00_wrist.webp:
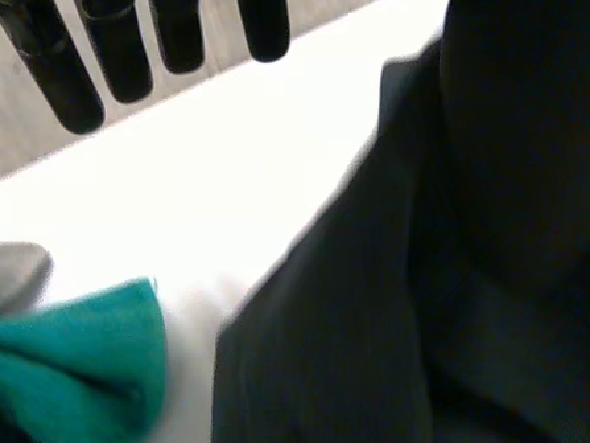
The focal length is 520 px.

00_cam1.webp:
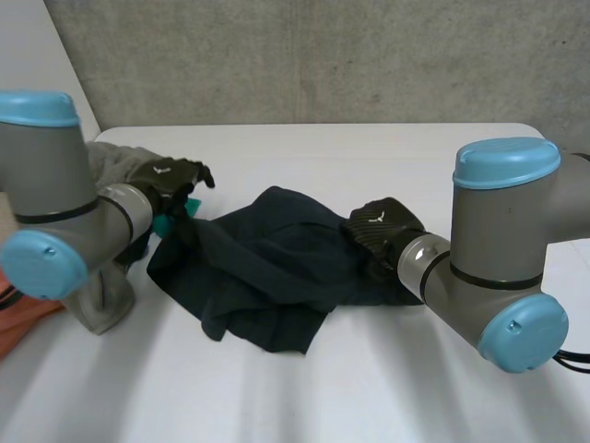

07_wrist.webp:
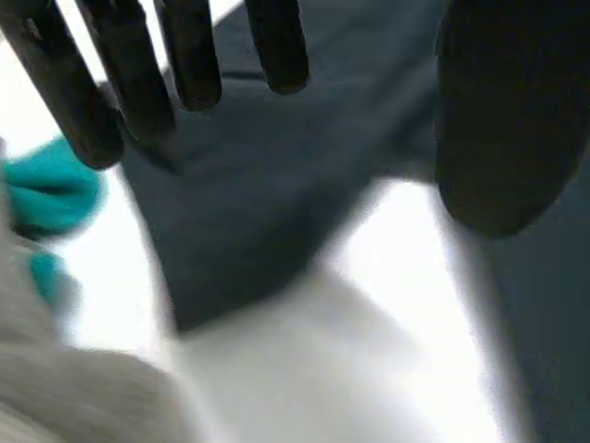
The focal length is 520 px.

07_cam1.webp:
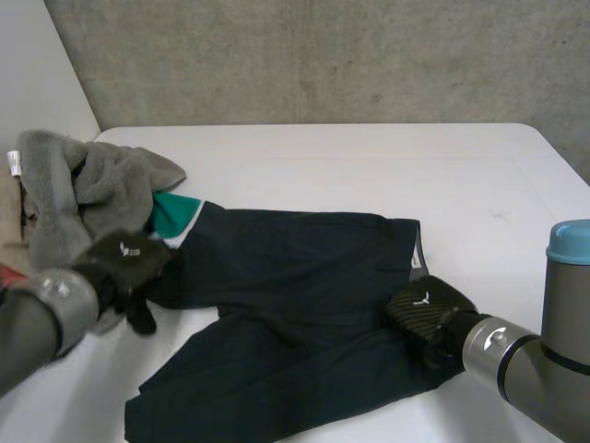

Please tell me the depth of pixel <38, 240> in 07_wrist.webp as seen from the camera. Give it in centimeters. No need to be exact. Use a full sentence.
The distance from the camera to pixel <38, 240> in 07_wrist.webp is 33 cm.
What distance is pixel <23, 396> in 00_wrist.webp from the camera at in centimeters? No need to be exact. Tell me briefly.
The camera depth at pixel <23, 396> in 00_wrist.webp is 21 cm.
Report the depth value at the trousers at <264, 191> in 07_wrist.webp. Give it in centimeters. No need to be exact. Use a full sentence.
The camera is separated from the trousers at <264, 191> in 07_wrist.webp by 29 cm.
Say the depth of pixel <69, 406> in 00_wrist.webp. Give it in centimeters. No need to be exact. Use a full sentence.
The distance from the camera to pixel <69, 406> in 00_wrist.webp is 21 cm.
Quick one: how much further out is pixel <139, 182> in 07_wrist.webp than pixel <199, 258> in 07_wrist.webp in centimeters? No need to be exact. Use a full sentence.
The range offset of pixel <139, 182> in 07_wrist.webp beyond pixel <199, 258> in 07_wrist.webp is 6 cm.
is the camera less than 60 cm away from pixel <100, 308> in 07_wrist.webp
yes
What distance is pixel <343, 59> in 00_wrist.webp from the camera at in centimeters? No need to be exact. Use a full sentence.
The z-distance from the camera to pixel <343, 59> in 00_wrist.webp is 55 cm.
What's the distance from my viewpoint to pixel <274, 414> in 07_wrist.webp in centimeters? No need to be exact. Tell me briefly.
The camera depth at pixel <274, 414> in 07_wrist.webp is 21 cm.
